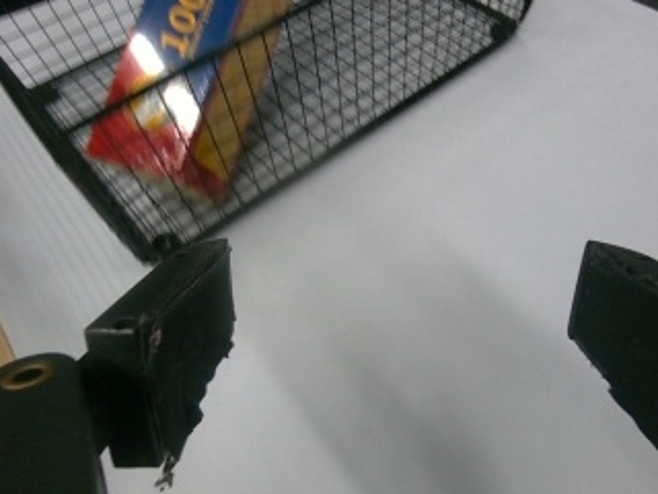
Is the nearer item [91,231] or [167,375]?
[167,375]

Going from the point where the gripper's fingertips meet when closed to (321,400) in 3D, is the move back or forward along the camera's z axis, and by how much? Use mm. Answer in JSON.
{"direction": "forward", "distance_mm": 96}

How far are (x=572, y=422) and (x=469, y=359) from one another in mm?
51

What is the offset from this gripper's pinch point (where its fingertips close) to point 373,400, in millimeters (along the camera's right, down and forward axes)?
(5, 64, 94)

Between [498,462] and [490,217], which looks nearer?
[498,462]

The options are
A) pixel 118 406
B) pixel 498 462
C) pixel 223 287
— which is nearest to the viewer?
pixel 118 406

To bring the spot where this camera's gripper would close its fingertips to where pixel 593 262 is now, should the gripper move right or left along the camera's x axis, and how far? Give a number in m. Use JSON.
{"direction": "right", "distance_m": 0.035}

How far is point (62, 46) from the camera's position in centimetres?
37.6

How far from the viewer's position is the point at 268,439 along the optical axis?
0.201 metres

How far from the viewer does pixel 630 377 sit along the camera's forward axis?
2.90 inches

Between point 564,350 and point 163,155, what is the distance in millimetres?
216

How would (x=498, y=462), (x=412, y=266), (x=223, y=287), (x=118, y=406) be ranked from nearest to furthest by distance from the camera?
(x=118, y=406) < (x=223, y=287) < (x=498, y=462) < (x=412, y=266)

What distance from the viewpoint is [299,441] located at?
7.83 inches

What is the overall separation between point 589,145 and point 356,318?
19.0cm

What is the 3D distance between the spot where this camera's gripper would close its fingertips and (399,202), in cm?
15.8

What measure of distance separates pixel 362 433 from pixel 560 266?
13.6 centimetres

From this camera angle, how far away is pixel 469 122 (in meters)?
0.295

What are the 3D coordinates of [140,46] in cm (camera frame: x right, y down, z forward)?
(-9.2, -9.9, 22.5)

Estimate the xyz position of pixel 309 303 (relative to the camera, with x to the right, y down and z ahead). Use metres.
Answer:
(-0.010, 0.029, 0.234)

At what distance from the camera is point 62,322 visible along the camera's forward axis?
0.241 m

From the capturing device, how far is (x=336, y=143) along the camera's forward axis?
286 millimetres

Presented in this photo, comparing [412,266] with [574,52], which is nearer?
[412,266]

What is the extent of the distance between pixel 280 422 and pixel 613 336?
15.9cm

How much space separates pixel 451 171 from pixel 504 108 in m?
0.071

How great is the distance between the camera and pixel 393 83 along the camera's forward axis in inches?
12.58

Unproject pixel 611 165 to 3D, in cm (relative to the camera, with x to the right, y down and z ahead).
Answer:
(17.6, -5.0, 26.6)

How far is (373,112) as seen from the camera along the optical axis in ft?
0.999
